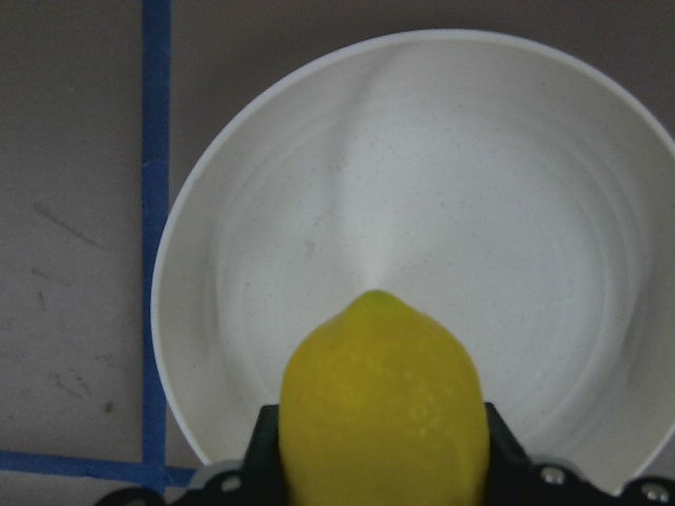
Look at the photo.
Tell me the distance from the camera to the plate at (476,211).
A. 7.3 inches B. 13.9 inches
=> A.
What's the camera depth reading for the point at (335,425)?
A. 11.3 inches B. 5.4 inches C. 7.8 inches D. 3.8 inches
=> B.
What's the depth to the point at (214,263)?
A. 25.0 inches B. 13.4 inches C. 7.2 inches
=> C.
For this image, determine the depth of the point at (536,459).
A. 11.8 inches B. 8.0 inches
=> B.
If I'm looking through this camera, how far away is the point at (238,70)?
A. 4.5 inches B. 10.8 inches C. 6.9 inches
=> C.
